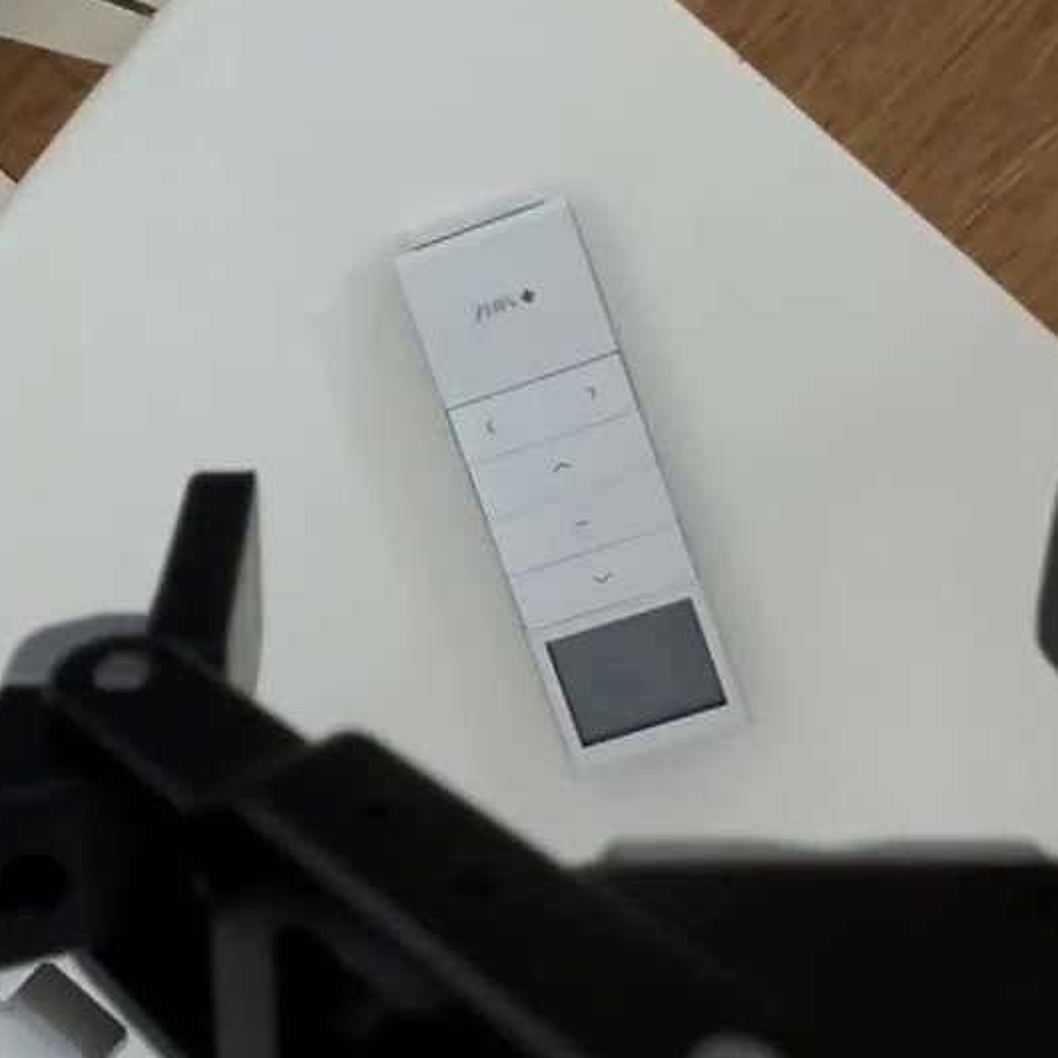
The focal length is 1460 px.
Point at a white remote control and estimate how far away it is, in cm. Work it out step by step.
Location: (505, 303)
Edge pixels: (477, 222), (658, 745)
Size in pixels = sqrt((658 - 477)^2 + (745 - 222)^2) = 553 px
Real size: about 12.8 cm
Depth = focal length * real size / size in pixels = 1460 * 12.8 / 553 = 33.8 cm
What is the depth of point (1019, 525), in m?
0.335
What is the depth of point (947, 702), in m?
0.341
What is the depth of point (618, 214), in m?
0.340
